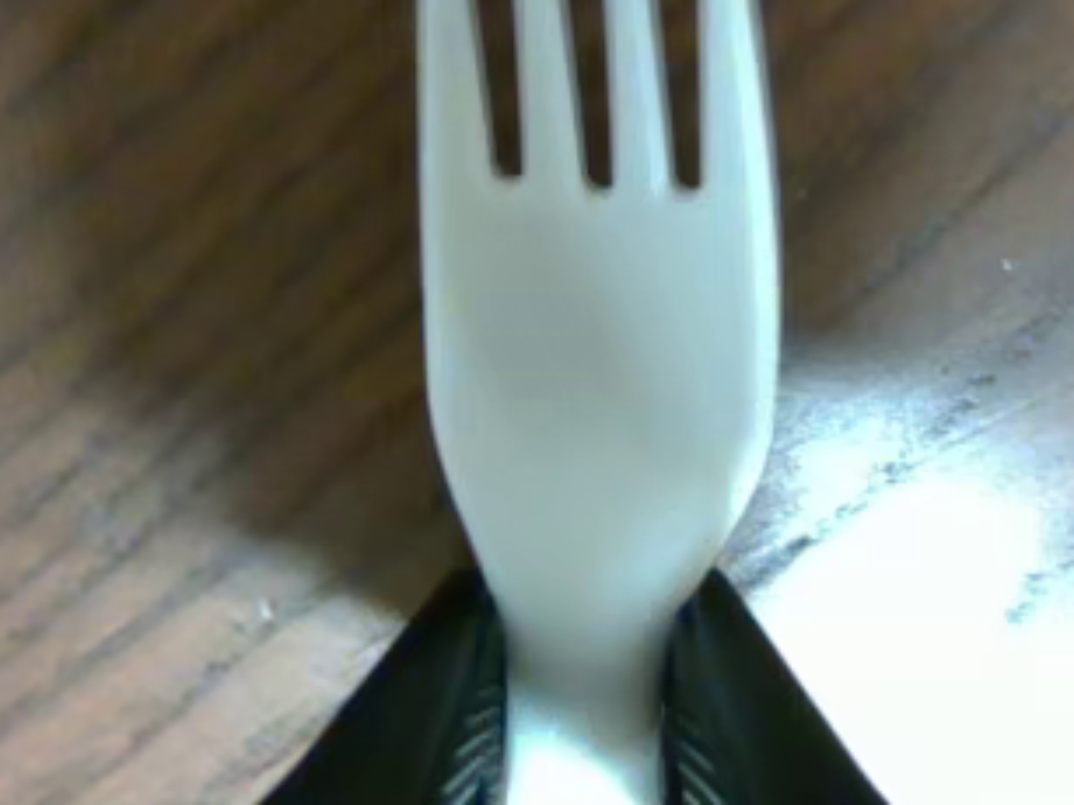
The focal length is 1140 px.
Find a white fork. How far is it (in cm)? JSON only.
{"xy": [599, 285], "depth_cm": 8.4}
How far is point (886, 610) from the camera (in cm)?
9.6
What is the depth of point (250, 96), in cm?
8.2
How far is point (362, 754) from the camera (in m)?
0.067
